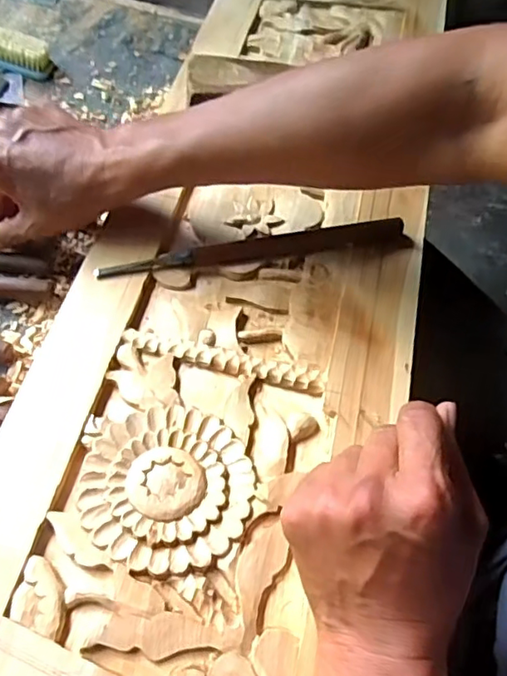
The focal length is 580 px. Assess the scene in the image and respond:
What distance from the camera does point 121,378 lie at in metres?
0.391

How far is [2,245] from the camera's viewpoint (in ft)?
1.584

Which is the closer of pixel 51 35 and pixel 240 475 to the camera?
pixel 240 475

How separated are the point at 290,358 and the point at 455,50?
209 mm

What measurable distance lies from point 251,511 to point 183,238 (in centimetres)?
23.6

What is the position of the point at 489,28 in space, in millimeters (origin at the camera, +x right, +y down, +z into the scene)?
(131, -172, 345)

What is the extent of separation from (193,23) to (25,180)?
424 millimetres

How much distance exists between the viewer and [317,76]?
0.367 meters

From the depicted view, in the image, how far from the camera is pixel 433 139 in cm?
36.4

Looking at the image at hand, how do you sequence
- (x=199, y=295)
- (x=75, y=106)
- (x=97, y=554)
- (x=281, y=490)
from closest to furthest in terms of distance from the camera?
1. (x=97, y=554)
2. (x=281, y=490)
3. (x=199, y=295)
4. (x=75, y=106)

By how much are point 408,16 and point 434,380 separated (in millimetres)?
430

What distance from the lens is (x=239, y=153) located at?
392 mm

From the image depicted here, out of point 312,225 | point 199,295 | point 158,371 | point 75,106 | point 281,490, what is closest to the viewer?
point 281,490

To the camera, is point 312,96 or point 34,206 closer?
point 312,96

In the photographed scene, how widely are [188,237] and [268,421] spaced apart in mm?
177

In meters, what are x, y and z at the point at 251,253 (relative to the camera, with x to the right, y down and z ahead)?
(-0.003, -0.065, 0.457)

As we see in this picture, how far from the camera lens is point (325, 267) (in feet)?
1.514

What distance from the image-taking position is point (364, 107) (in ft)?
1.189

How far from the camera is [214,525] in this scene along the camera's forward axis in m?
0.339

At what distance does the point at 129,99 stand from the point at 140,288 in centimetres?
30.8

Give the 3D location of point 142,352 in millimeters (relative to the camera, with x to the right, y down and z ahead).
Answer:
(-79, 11, 405)

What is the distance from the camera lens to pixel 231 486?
0.354 m

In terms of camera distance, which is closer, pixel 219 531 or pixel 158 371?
pixel 219 531
